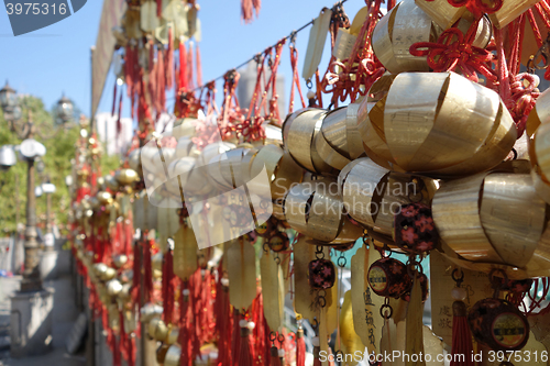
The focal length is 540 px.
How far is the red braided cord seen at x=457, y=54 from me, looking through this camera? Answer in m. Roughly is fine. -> That's 0.24 meters.
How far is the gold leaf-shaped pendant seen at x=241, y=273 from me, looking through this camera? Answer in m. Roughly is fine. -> That's 0.43 meters.
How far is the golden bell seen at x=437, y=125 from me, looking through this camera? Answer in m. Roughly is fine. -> That's 0.22 meters.
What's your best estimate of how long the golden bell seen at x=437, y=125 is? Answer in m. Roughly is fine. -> Somewhere around 0.07 meters.
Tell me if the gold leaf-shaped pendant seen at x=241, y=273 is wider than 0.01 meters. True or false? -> True
